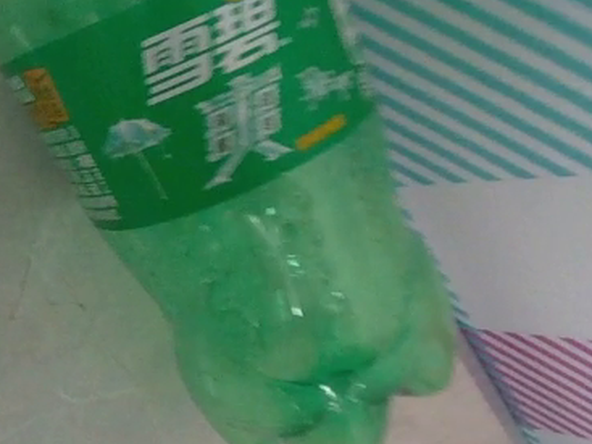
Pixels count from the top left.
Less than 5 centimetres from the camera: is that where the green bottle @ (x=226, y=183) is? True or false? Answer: false
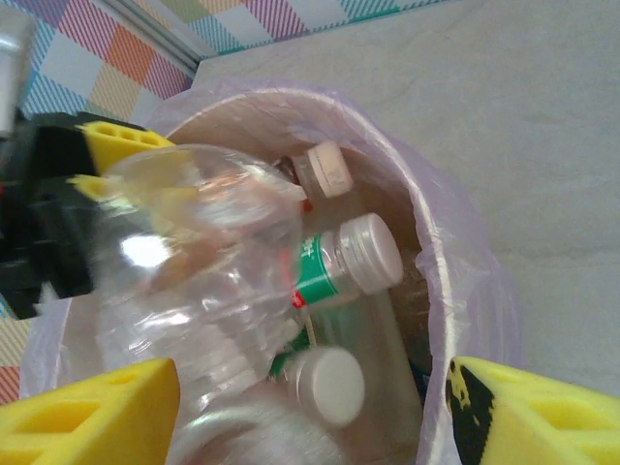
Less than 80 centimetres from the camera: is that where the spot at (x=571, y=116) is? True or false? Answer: true
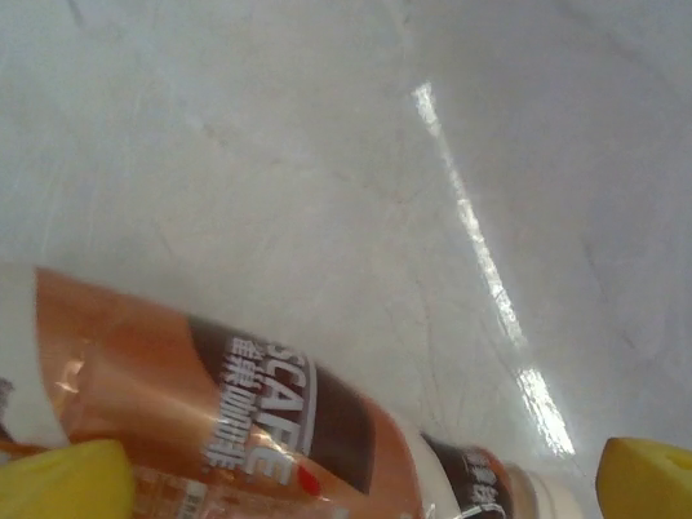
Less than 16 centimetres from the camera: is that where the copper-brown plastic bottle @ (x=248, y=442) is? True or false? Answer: true
